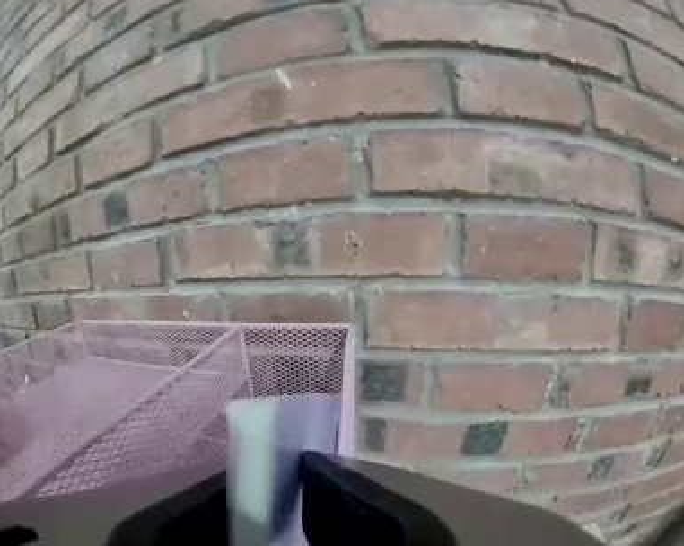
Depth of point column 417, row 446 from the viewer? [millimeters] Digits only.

226

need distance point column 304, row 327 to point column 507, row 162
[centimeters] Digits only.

20

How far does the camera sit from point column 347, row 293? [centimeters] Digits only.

21

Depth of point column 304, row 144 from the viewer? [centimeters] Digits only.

20

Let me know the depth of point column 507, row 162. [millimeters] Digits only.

188

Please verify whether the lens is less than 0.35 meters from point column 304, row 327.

Yes

